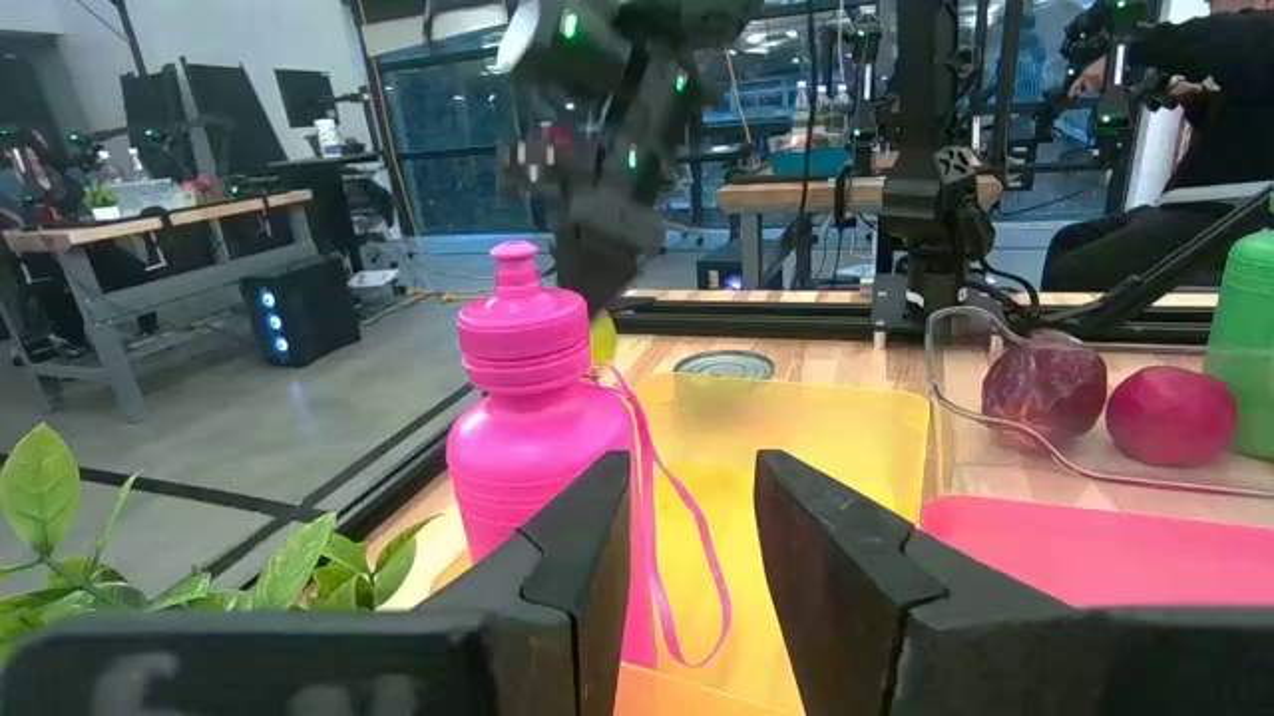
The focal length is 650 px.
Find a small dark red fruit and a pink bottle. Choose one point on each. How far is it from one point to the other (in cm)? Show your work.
Small dark red fruit: at (1046, 378), depth ≈ 42.6 cm
Pink bottle: at (550, 420), depth ≈ 22.7 cm
Difference across the image ≈ 30.2 cm
Depth difference = 42.6 − 22.7 = 19.9 cm
Total distance = √(difference across the image² + depth difference²) = √(30.2² + 19.9²) = 36.2 cm
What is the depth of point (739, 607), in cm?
33.2
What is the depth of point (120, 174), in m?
3.074
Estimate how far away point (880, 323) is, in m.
0.650
